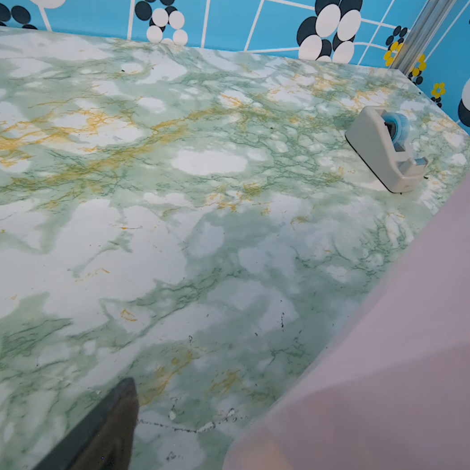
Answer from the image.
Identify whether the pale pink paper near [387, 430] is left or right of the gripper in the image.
right

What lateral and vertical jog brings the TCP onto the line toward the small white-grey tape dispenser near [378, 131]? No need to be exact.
167 millimeters to the right, 6 millimeters up

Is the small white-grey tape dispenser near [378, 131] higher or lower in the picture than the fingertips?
higher

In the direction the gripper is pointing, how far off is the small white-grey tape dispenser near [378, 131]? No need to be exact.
341 millimeters

